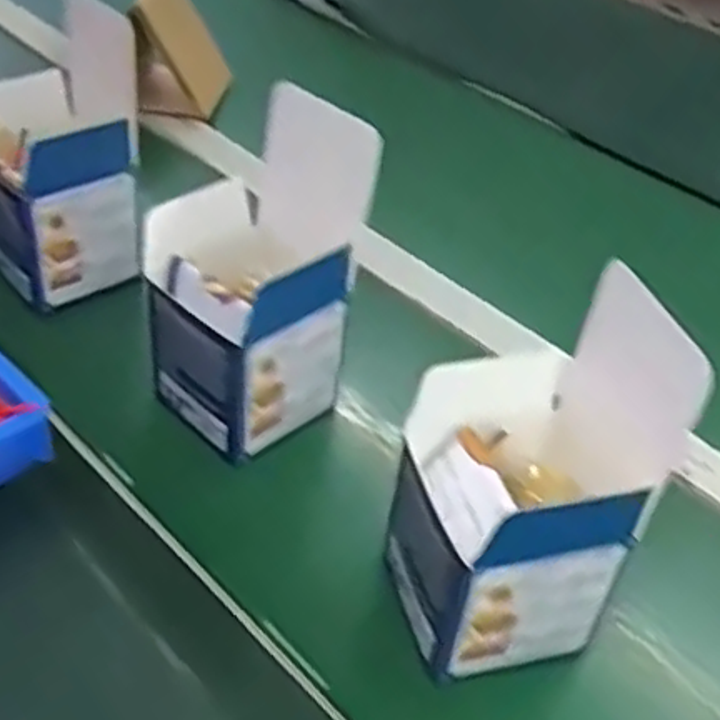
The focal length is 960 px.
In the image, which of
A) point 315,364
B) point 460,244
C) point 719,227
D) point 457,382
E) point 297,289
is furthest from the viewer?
point 460,244

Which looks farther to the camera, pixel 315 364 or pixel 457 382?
pixel 315 364

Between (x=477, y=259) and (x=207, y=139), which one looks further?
(x=477, y=259)

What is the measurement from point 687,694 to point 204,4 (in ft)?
2.91

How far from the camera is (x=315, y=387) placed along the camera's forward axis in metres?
0.57

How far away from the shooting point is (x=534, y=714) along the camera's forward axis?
555mm

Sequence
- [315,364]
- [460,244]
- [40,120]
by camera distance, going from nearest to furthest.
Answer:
[315,364]
[40,120]
[460,244]

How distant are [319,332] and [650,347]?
0.21 m

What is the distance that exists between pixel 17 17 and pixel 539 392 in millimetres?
722

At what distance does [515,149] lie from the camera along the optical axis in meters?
1.43

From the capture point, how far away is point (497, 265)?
5.181 feet

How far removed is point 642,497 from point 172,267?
0.29 m

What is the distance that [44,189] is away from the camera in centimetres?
61.5

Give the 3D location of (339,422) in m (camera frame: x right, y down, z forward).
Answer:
(-0.013, 0.039, 0.599)

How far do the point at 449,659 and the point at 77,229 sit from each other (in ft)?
1.18

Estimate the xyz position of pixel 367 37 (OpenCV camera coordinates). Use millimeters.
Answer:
(9, -413, 1235)

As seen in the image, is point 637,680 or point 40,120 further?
point 40,120

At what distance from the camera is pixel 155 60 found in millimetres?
973

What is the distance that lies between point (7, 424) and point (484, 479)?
24.5 cm

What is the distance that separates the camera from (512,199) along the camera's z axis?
1.50 m

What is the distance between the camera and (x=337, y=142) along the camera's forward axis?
523 mm

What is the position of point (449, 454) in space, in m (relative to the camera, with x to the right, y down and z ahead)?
(0.043, 0.045, 0.465)

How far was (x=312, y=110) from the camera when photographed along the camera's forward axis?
1.709 feet
